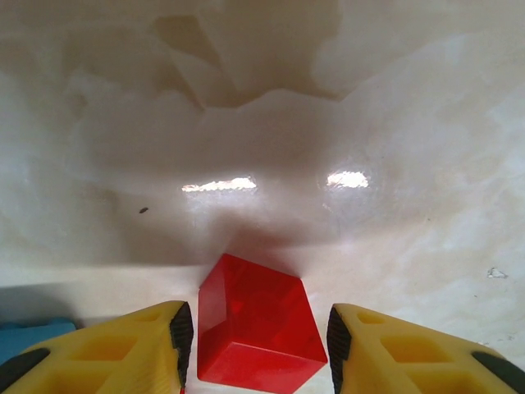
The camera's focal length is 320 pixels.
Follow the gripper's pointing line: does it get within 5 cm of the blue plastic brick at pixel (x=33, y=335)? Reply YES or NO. NO
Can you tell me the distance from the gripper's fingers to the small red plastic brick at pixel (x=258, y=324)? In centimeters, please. ~0.6 cm
